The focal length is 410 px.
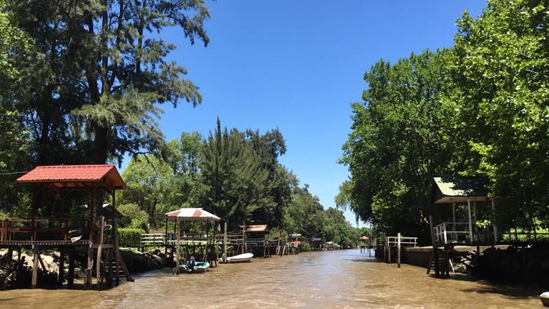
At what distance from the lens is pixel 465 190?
832 inches

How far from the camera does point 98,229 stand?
1916cm

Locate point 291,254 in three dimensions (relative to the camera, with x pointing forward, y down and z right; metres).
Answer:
(63.84, 15.53, 2.61)

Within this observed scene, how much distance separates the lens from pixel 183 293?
57.0 feet

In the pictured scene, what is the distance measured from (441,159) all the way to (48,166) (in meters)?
27.4

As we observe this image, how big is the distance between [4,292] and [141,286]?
5625 mm

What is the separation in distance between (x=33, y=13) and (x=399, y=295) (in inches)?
974

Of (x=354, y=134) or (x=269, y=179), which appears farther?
(x=269, y=179)

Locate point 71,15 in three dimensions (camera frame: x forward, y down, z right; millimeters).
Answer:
(24781, -8379, -12193)

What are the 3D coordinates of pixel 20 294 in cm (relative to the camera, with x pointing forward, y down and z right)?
(1608, 547, -992)

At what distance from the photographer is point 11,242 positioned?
17078 millimetres

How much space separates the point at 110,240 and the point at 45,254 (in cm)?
627

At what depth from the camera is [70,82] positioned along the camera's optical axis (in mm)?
25719

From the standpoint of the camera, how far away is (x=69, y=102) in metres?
25.7

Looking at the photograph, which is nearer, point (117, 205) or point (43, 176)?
point (43, 176)

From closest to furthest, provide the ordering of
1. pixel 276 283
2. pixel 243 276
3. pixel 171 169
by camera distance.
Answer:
1. pixel 276 283
2. pixel 243 276
3. pixel 171 169

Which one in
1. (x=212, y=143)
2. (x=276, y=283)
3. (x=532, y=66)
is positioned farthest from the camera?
(x=212, y=143)

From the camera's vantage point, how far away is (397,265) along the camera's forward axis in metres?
31.8

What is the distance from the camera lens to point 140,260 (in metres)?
28.6

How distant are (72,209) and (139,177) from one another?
104 ft

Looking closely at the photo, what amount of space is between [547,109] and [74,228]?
19649mm

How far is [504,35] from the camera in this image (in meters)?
17.5

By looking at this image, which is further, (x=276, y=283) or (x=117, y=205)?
(x=117, y=205)
